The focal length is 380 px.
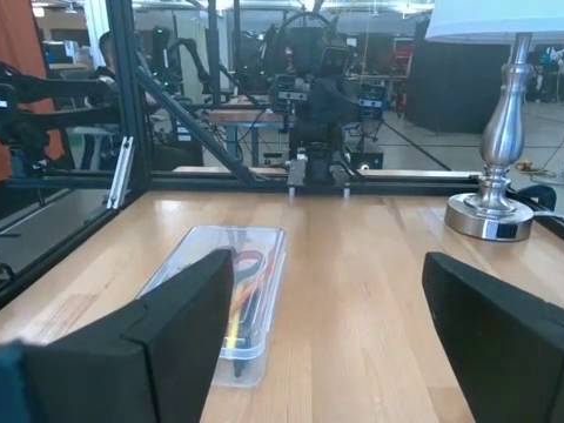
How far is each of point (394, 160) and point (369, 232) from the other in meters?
2.742

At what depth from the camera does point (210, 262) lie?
9.6 centimetres

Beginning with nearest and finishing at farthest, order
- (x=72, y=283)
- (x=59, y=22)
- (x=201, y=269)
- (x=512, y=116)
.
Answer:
(x=201, y=269), (x=72, y=283), (x=512, y=116), (x=59, y=22)

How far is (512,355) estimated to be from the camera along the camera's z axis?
0.225ft

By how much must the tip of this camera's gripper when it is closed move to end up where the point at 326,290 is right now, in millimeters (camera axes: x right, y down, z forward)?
(36, 71, 325)

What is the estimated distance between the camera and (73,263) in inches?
19.56

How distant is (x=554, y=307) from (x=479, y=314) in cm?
1.3

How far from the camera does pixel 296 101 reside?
1.924 ft

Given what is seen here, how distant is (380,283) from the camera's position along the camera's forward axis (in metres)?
0.446

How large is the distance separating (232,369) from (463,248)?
0.374 m

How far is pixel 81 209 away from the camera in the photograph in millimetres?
705

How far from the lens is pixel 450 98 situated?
3.893 metres

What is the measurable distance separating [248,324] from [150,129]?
20.10 inches

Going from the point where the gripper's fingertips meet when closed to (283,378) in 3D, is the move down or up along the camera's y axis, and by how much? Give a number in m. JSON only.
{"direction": "down", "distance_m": 0.117}

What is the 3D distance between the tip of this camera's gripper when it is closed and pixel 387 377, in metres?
0.243

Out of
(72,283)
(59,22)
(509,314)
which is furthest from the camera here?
(59,22)

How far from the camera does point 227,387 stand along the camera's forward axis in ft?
0.991

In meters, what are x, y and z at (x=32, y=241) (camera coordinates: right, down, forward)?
(-0.366, 0.044, 0.567)

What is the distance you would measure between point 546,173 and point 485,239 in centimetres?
368.8

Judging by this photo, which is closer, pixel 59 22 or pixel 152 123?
pixel 152 123

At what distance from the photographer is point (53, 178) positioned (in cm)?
78.6

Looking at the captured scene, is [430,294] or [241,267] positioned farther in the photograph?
[241,267]

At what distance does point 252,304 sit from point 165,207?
13.94 inches

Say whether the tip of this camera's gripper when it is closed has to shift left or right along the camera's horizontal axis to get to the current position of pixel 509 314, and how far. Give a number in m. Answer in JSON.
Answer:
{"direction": "right", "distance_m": 0.028}

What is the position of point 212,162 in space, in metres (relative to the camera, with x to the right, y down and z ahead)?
(-0.162, -0.113, 0.893)

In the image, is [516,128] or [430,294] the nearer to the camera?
[430,294]

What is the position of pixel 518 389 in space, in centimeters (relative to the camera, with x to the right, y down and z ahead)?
(4.3, 3.2, 6.7)
